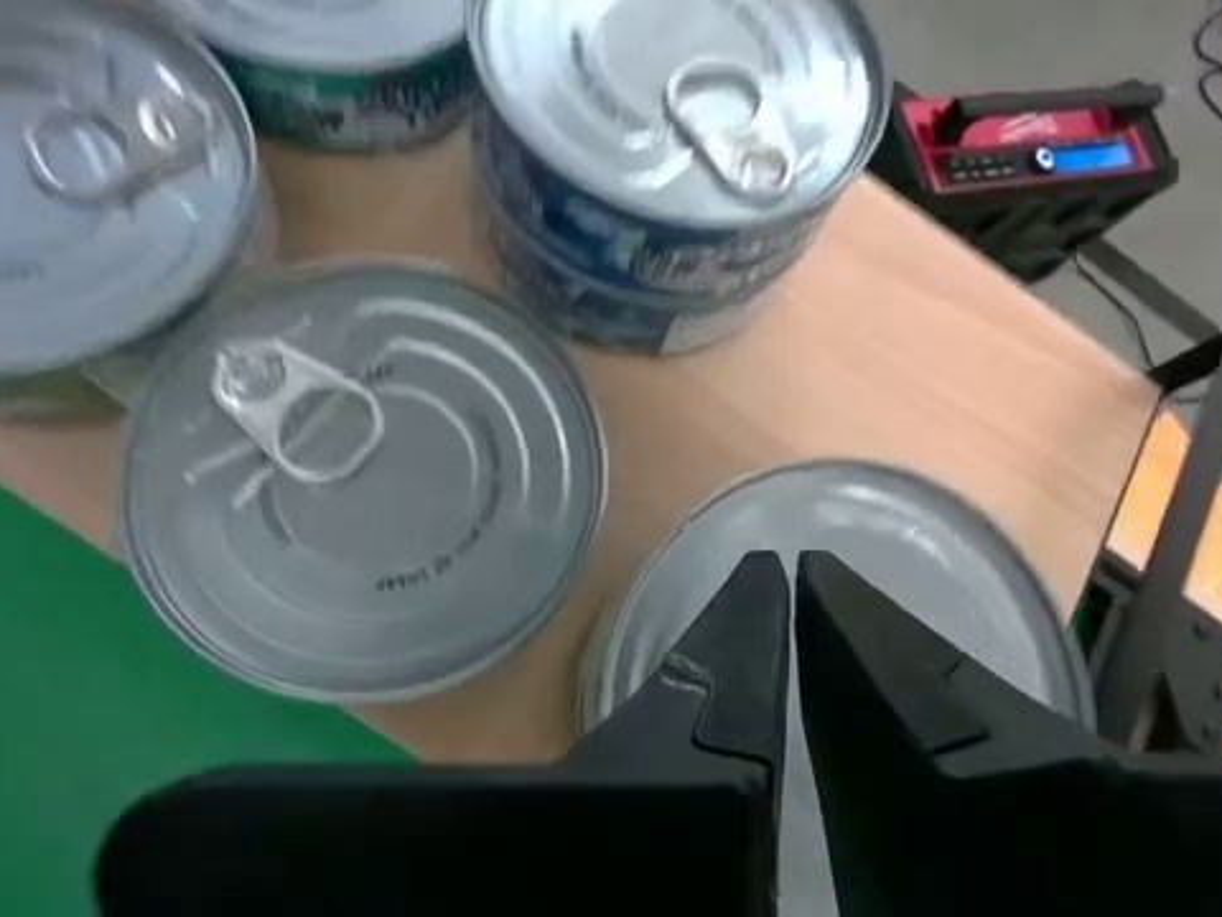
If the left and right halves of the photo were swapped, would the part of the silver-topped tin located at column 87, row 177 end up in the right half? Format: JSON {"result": "yes"}
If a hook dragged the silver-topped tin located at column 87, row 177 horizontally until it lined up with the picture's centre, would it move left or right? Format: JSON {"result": "right"}
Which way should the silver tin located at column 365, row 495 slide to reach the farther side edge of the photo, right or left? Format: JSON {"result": "right"}
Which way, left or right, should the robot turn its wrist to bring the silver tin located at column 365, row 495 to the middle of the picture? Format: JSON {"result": "left"}
